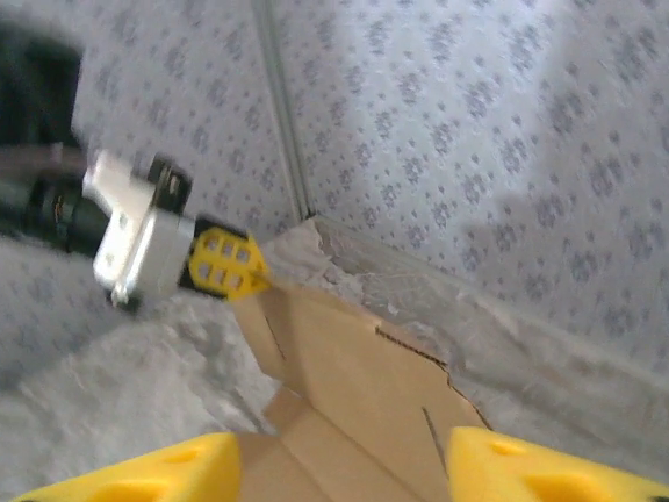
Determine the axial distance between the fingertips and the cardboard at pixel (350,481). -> Roughly 8.4 inches.
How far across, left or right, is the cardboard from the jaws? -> 0.4 inches right.
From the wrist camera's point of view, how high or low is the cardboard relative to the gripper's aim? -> 10.1 inches down.
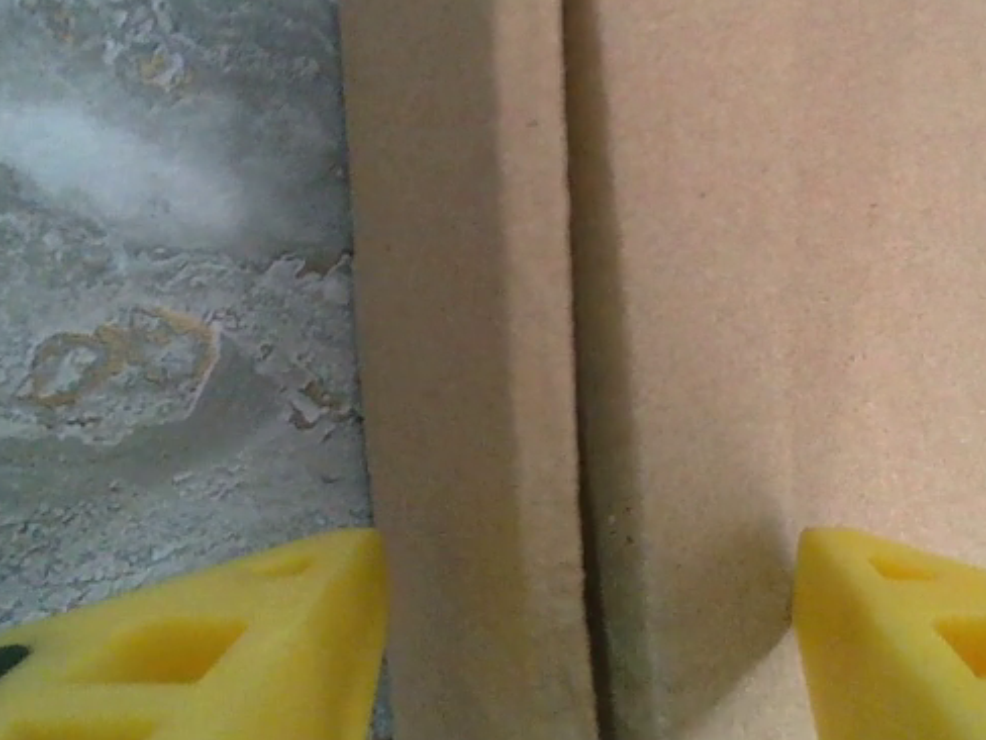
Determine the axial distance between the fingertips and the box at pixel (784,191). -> Roughly 0.9 inches.
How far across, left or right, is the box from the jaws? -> 0.9 inches right.
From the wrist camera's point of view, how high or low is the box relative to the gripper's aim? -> 1.6 inches up.
